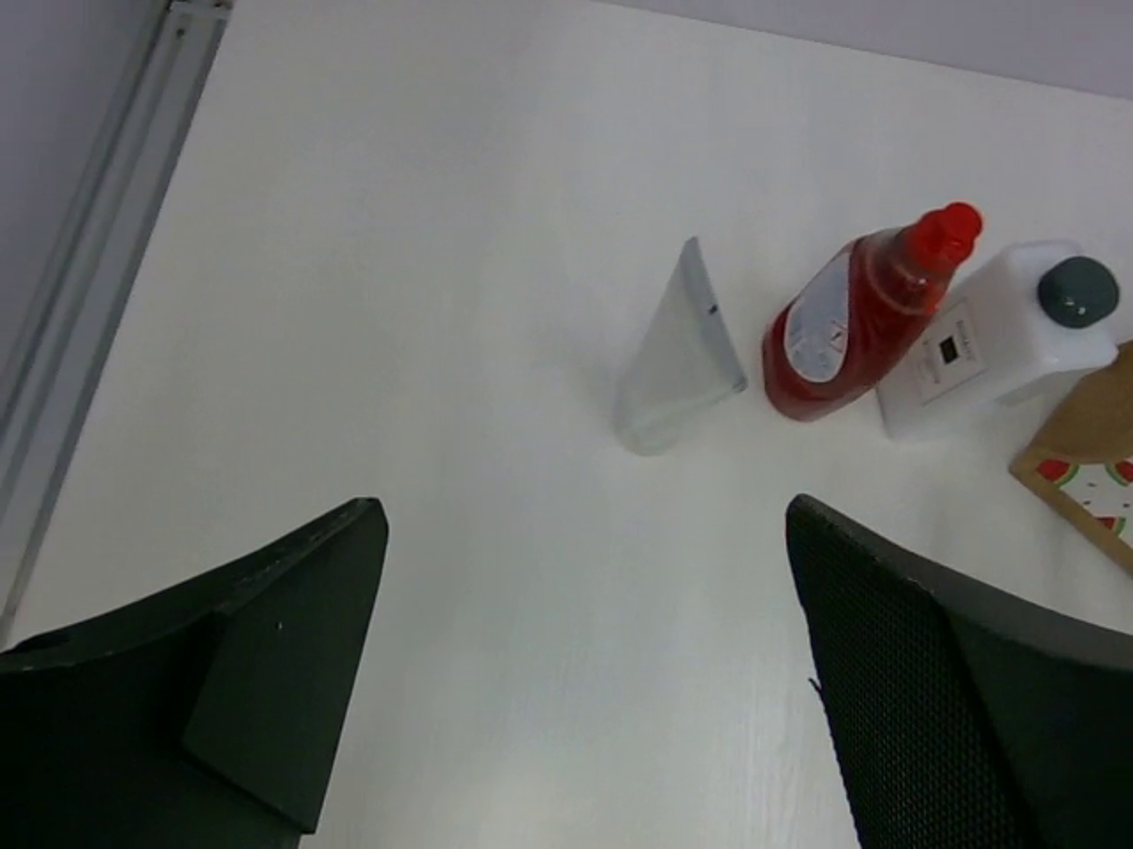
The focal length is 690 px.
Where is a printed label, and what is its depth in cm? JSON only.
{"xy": [816, 336], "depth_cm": 43.0}
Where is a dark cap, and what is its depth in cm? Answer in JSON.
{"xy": [1080, 292], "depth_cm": 34.4}
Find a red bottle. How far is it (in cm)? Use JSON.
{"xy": [859, 317], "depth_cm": 38.1}
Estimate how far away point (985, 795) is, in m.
0.07
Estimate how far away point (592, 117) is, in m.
0.56
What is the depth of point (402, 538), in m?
0.46
